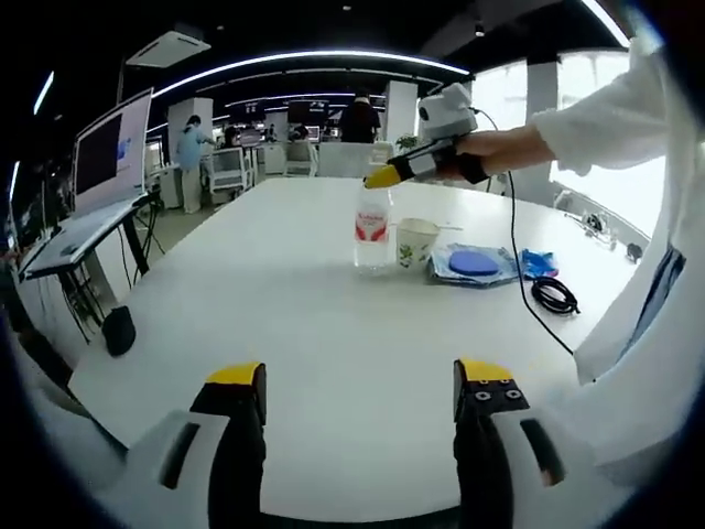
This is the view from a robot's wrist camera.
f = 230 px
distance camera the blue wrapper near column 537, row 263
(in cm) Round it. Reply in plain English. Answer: Along the camera's viewing axis, the blue wrapper near column 537, row 263 is 42 centimeters out.
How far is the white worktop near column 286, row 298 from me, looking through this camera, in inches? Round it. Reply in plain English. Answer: From the lens, the white worktop near column 286, row 298 is about 13 inches away.
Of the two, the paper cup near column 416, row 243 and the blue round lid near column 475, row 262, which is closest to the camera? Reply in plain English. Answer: The paper cup near column 416, row 243 and the blue round lid near column 475, row 262 differ in depth, and the closer of them is the paper cup.
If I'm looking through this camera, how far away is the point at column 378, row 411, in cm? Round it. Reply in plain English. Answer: Measured from the camera, the point at column 378, row 411 is 19 centimeters away.
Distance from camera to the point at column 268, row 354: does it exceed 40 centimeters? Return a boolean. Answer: false
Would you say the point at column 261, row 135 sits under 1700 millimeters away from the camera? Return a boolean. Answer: false
